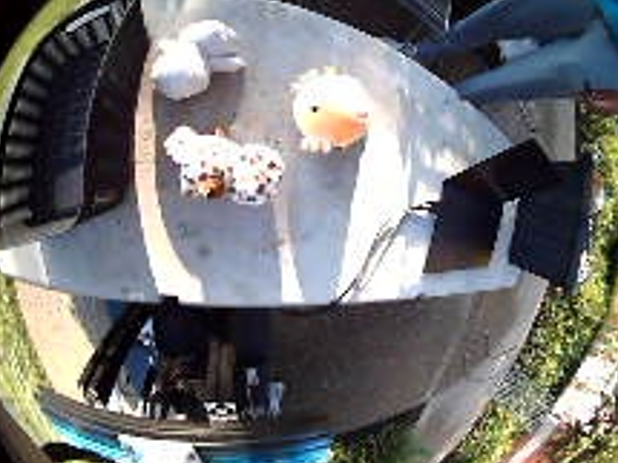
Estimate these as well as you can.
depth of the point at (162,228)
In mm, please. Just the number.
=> 334
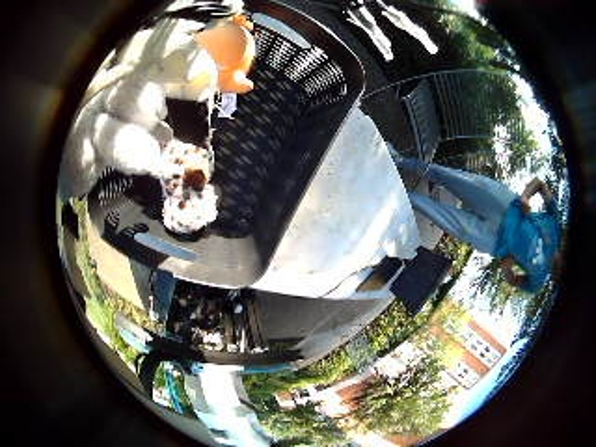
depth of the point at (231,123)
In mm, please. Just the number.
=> 203
